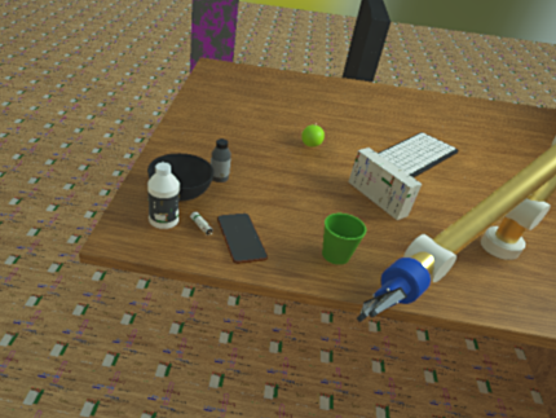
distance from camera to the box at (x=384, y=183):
115.2cm
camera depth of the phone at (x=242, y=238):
99.0cm
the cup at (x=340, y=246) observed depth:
94.3cm
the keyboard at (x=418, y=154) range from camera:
139.8cm
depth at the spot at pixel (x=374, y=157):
118.2cm
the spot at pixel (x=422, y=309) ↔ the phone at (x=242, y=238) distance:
38.5cm
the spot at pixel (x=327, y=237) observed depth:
95.1cm
